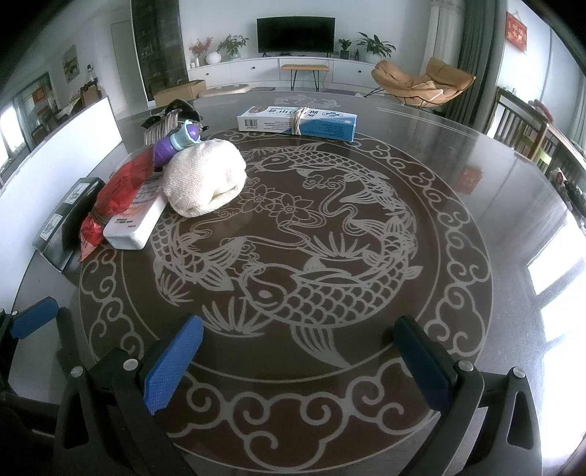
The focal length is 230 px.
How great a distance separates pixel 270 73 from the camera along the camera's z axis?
195.7 centimetres

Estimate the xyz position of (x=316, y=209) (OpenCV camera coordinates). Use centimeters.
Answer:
(1.5, -3.1, 16.3)

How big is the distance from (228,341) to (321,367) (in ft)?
0.161

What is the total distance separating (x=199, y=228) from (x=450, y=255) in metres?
0.187

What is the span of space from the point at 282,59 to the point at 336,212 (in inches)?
104.35

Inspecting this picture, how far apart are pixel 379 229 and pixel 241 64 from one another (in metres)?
2.906

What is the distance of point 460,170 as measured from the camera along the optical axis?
0.215 m

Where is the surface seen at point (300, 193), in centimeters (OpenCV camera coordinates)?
(0.3, -4.6, 17.3)

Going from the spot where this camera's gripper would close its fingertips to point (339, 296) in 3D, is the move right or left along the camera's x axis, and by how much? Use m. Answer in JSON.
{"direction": "right", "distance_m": 0.023}

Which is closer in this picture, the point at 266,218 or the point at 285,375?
the point at 285,375

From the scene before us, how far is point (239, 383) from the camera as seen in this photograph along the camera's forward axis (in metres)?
0.094

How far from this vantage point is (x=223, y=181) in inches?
5.81

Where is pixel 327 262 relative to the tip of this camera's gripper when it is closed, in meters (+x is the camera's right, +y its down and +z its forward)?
(0.018, -0.030, 0.007)

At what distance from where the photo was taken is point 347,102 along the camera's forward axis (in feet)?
1.093

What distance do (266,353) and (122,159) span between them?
34.2cm

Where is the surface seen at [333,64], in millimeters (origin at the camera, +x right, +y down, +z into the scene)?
(383, -1933, 1717)

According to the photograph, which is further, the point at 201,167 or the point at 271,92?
the point at 271,92

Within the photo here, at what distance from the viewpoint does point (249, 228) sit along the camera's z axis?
5.99 inches

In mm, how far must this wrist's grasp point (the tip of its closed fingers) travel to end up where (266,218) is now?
70

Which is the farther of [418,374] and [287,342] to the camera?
[287,342]

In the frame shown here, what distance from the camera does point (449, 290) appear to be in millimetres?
123

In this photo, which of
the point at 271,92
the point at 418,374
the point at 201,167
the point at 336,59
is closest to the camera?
the point at 418,374

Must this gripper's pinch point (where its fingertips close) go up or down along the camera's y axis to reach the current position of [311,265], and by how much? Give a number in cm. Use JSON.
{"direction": "up", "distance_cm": 2.8}

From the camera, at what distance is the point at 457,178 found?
7.95 inches

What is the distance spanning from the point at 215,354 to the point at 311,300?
0.060 m

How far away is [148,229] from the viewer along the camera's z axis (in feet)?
0.461

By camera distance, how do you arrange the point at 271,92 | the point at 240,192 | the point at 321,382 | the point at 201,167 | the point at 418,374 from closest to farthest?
the point at 418,374
the point at 321,382
the point at 201,167
the point at 240,192
the point at 271,92
